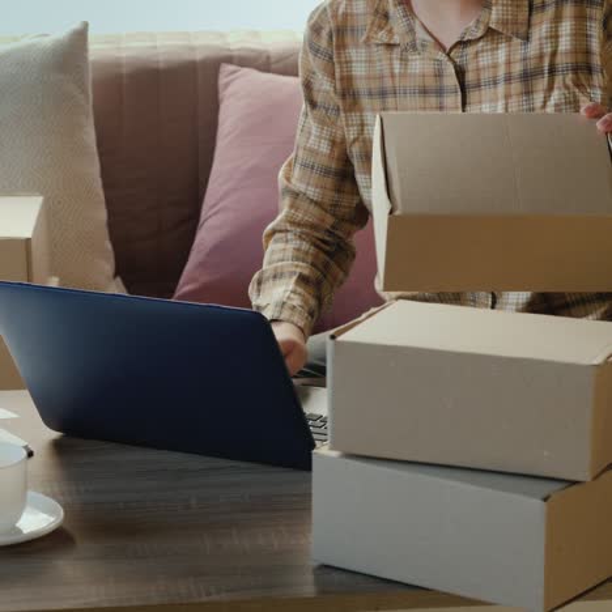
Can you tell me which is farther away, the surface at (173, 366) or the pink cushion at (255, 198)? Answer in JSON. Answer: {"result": "pink cushion at (255, 198)"}
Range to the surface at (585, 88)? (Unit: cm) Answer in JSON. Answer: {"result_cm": 212}
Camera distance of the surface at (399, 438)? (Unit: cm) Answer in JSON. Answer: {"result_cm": 155}
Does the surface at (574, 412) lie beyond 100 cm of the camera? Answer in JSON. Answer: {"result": true}
